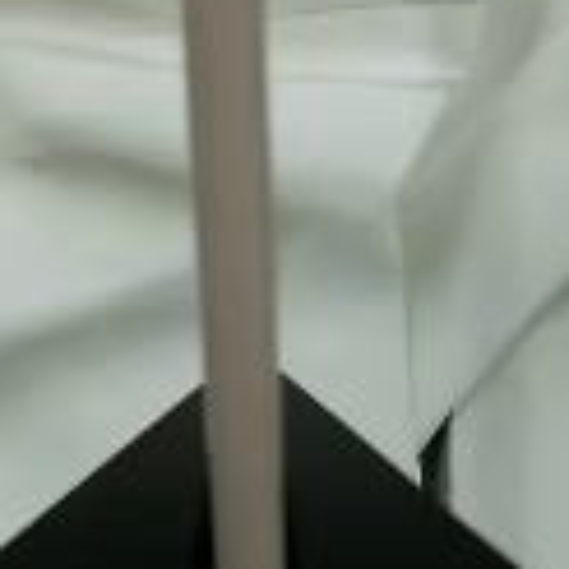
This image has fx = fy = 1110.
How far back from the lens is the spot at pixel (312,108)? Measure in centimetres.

37.5

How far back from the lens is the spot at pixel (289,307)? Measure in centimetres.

36.9

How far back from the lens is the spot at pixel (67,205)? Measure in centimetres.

36.4

